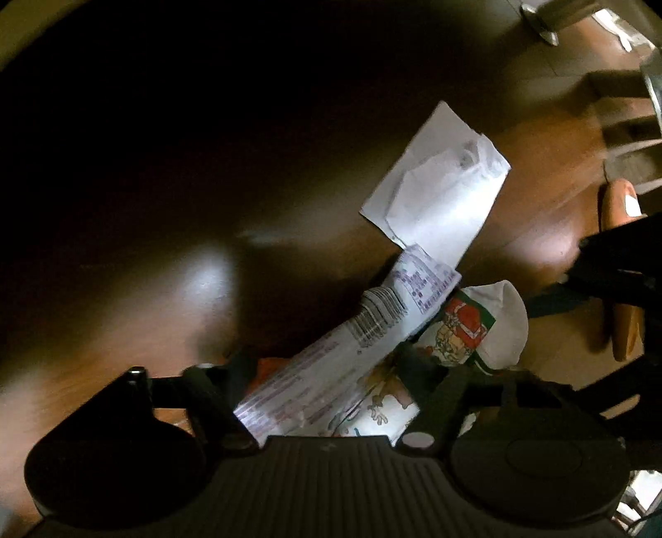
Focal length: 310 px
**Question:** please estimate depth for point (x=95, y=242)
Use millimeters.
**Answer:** 153 mm

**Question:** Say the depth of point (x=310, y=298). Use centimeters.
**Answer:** 19.1 cm

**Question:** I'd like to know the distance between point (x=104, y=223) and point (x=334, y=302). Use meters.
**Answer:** 0.156 m

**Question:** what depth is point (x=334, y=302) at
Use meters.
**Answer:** 0.196 m

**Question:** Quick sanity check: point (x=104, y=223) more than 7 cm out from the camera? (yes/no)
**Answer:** yes

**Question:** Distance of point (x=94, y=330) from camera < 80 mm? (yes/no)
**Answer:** no

